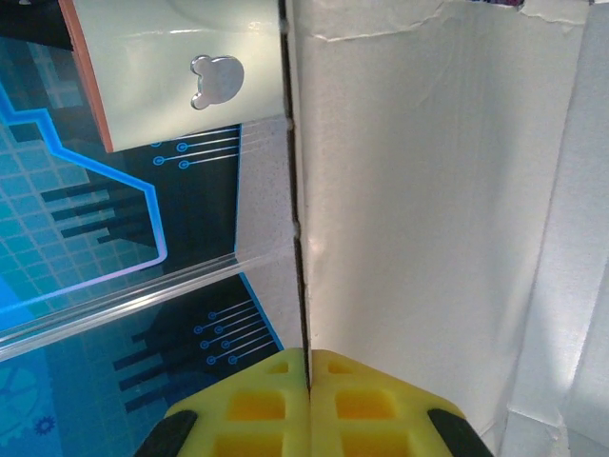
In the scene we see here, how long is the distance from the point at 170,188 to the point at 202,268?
0.258 m

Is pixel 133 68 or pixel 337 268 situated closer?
pixel 337 268

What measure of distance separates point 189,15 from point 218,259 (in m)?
0.688

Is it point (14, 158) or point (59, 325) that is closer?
point (14, 158)

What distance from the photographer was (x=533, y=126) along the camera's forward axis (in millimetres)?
126

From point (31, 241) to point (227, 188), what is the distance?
0.330 meters

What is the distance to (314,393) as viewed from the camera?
69mm

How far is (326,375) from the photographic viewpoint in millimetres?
76

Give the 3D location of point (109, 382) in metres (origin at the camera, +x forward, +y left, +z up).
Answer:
(0.702, 0.373, -0.285)

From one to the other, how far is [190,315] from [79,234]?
291 millimetres

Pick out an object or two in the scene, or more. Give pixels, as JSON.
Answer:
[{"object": "white wall", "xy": [419, 190]}]

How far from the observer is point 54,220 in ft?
1.906

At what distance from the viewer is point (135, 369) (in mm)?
724

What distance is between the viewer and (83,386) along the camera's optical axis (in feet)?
2.267

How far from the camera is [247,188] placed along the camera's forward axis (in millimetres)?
640

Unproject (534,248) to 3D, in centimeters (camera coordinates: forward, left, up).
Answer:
(15.2, -9.4, -0.6)

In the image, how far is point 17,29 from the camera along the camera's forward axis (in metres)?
0.244

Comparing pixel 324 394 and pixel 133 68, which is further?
pixel 133 68
